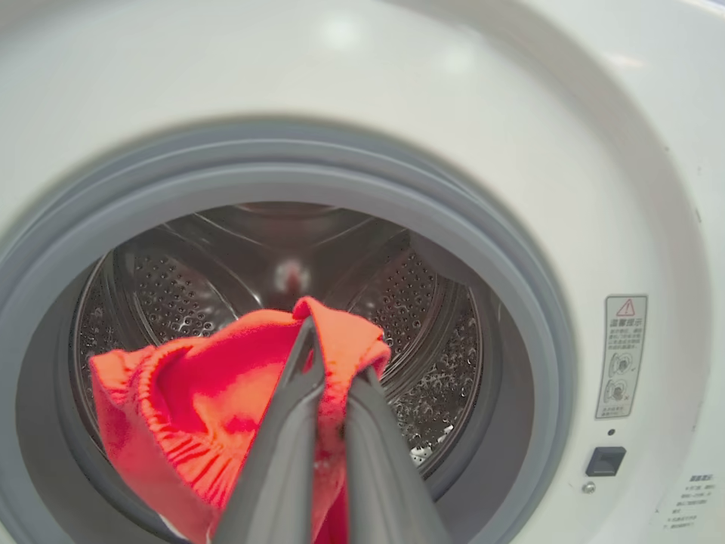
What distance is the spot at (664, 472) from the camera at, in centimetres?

It's 21.9cm away.

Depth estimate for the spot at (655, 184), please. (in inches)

Close to 6.7in.

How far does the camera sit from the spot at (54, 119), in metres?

0.124m, roughly.

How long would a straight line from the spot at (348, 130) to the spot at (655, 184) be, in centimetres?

About 13.8cm, straight-line.

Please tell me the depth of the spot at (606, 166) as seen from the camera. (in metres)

Estimated at 0.169m.

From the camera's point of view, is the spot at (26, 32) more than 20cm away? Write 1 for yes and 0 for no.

0

